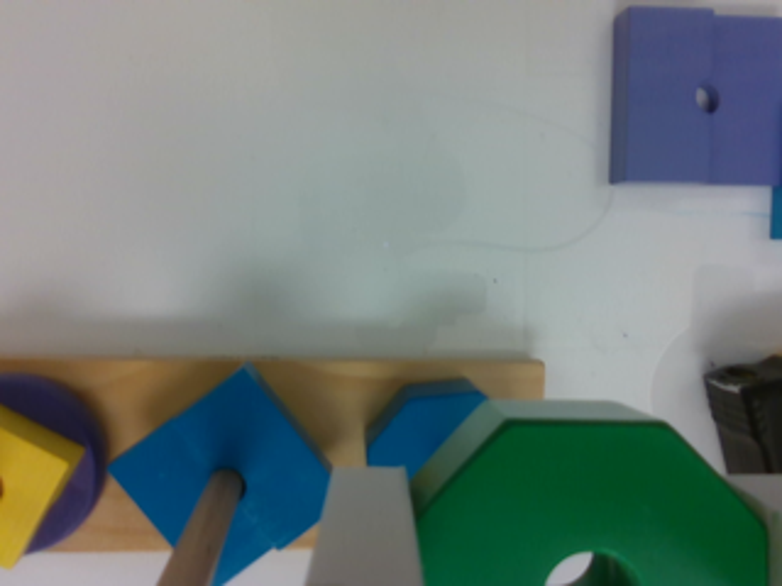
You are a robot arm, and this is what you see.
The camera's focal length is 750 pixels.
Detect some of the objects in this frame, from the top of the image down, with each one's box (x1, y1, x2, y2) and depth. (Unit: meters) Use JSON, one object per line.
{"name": "purple block", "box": [611, 7, 782, 186], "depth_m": 0.343}
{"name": "wooden peg board", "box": [0, 359, 545, 552], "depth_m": 0.336}
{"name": "blue square block", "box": [110, 364, 330, 584], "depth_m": 0.295}
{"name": "purple round block", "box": [0, 374, 108, 552], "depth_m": 0.311}
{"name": "blue square block", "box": [367, 378, 486, 479], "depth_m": 0.309}
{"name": "yellow block", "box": [0, 405, 83, 569], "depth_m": 0.290}

